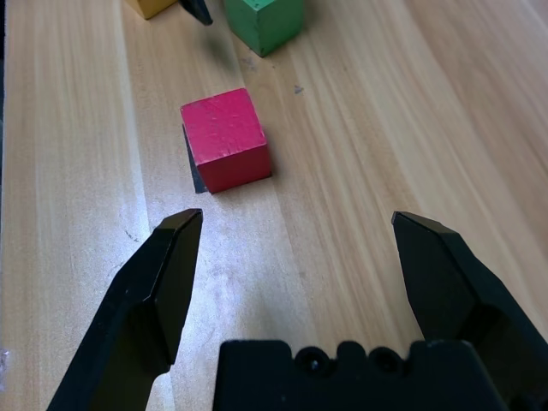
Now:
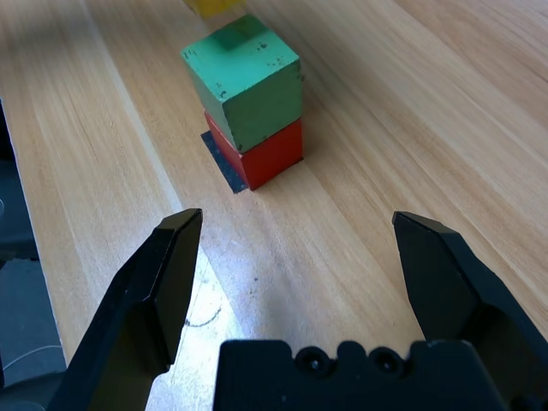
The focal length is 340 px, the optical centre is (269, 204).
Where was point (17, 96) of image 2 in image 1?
[21, 35]
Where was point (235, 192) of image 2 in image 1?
[197, 191]
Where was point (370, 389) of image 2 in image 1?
on the gripper
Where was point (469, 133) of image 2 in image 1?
[441, 193]
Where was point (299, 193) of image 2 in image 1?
[256, 209]
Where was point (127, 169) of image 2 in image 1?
[104, 141]
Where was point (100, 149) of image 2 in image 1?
[85, 113]
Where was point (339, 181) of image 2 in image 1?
[298, 208]
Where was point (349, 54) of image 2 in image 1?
[353, 77]
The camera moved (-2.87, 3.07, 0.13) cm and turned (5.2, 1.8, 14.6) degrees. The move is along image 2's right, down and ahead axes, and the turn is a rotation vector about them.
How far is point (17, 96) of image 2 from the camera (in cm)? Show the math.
In image 1: (21, 35)
Lens distortion: small
Without the rotation = (21, 35) rotated by (-5.2, -1.8, -14.6) degrees = (-18, 136)
Shift in y = 136 - 96 = 40 px
Pixels from centre = 136 - 204 = -68 px
Depth = (focal length * move down - pixels from centre * move ahead) / shift = (340 * 3.07 - (-68) * 0.13) / 40 = (1043.8 - (-8.84)) / 40 = 1052.64 / 40 = 26.3 cm
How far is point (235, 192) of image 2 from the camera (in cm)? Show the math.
In image 1: (197, 191)
Lens distortion: small
Without the rotation = (197, 191) rotated by (-5.2, -1.8, -14.6) degrees = (189, 242)
Shift in y = 242 - 192 = 50 px
Pixels from centre = 242 - 204 = 38 px
Depth = (focal length * move down - pixels from centre * move ahead) / shift = (340 * 3.07 - 38 * 0.13) / 50 = (1043.8 - 4.94) / 50 = 1038.86 / 50 = 20.8 cm
